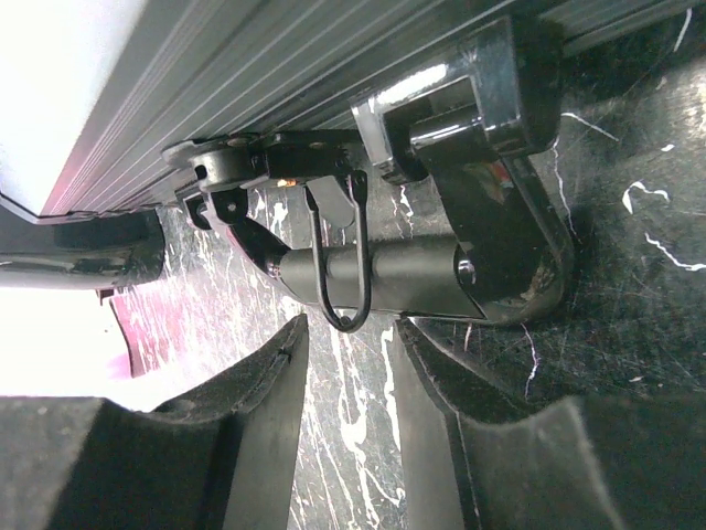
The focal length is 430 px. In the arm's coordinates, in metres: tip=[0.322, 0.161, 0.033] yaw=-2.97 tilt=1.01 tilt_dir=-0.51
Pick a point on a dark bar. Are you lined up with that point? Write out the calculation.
Dark bar: pixel (375, 277)
Going straight down, the gripper lands at: (349, 326)
Offset right in the image ≈ 0.016 m
Offset up in the image ≈ 0.023 m
Image right, in the arm's axes = (cos(yaw), sin(yaw)) = (cos(-2.97), sin(-2.97)) = (-0.985, -0.171)
Image up, in the arm's axes = (-sin(yaw), cos(yaw)) = (0.171, -0.985)
Move = offset right × image right + offset up × image up = 0.016 × (-0.985, -0.171) + 0.023 × (0.171, -0.985) = (-0.012, -0.025) m
Target = tip + move = (0.322, 0.161) + (-0.012, -0.025) = (0.310, 0.136) m
Distance to move = √((-0.012)² + (-0.025)²) = 0.028 m
Lined up (within 0.02 m)? 0.028 ≥ 0.02, so no
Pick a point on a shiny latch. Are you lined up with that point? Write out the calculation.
Shiny latch: pixel (485, 99)
Going straight down, the gripper lands at: (349, 326)
Offset right in the image ≈ 0.065 m
Offset up in the image ≈ 0.068 m
Image right, in the arm's axes = (cos(yaw), sin(yaw)) = (cos(-2.97), sin(-2.97)) = (-0.985, -0.171)
Image up, in the arm's axes = (-sin(yaw), cos(yaw)) = (0.171, -0.985)
Move = offset right × image right + offset up × image up = 0.065 × (-0.985, -0.171) + 0.068 × (0.171, -0.985) = (-0.052, -0.078) m
Target = tip + move = (0.322, 0.161) + (-0.052, -0.078) = (0.270, 0.083) m
Distance to move = √((-0.052)² + (-0.078)²) = 0.094 m
Lined up (within 0.02 m)? 0.094 ≥ 0.02, so no
